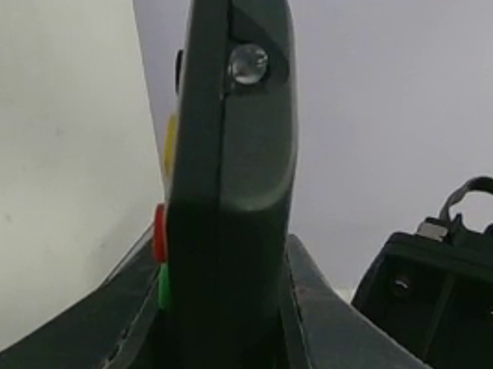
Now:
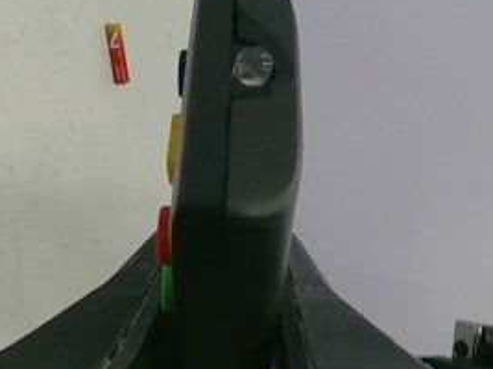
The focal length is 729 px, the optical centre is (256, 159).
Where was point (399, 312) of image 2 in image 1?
[331, 163]
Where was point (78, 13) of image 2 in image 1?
out of view
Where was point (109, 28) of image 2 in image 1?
out of view
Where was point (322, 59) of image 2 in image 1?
out of view
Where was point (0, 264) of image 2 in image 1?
out of view
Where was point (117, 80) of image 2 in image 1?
out of view
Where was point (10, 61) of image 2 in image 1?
out of view
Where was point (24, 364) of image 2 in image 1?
on the gripper
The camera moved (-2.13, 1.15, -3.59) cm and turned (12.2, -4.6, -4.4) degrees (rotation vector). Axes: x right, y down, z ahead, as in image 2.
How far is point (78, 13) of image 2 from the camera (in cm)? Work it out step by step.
Match in image 1: out of view, so can't triangulate
Depth ≈ 46.6 cm
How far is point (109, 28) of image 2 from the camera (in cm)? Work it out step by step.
Match in image 1: out of view, so can't triangulate
Depth ≈ 51.5 cm
